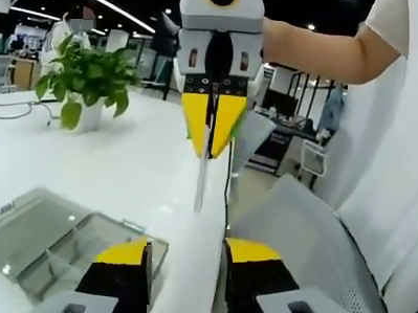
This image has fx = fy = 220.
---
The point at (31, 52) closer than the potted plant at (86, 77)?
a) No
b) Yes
a)
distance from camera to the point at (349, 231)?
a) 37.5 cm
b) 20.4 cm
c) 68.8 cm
b)
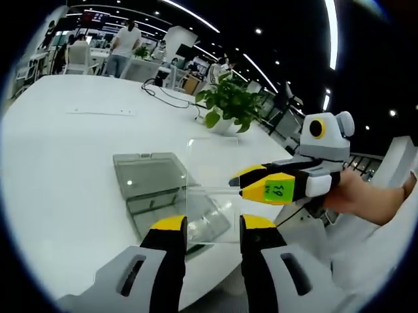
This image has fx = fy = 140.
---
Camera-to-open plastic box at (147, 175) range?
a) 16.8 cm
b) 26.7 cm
b)
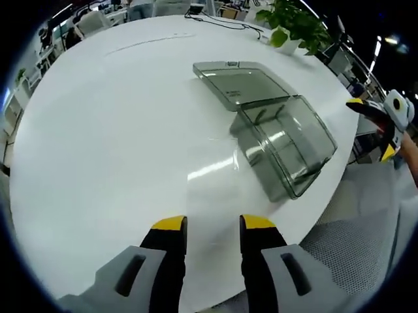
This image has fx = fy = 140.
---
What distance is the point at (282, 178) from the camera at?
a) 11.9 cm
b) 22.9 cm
a)
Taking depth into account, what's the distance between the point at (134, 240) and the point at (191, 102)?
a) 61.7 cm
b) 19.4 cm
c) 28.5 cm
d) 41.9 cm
b)
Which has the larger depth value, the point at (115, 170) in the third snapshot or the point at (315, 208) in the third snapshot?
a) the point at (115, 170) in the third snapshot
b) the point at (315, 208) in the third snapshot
b)
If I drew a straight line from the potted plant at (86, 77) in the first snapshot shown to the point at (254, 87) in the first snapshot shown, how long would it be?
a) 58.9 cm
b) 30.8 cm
a)
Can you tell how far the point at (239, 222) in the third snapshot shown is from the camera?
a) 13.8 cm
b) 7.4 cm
a)
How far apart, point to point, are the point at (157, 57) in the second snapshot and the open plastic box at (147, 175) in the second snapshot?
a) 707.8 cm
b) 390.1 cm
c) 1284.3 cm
b)
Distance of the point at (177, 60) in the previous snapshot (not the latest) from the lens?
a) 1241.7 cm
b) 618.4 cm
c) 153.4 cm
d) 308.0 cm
d)
